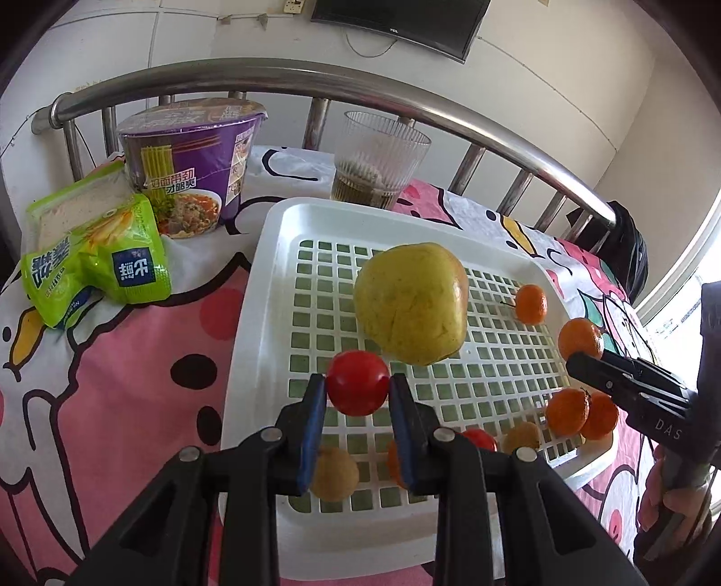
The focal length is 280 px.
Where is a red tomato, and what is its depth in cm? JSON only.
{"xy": [358, 377], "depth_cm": 11.6}
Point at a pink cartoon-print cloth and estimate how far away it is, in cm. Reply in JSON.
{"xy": [135, 360], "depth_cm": 12.6}
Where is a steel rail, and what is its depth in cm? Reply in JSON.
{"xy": [315, 85], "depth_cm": 30.5}
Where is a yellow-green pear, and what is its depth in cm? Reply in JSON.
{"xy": [412, 302], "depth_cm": 13.5}
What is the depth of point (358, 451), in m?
0.133
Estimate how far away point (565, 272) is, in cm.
36.9
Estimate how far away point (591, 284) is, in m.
0.415
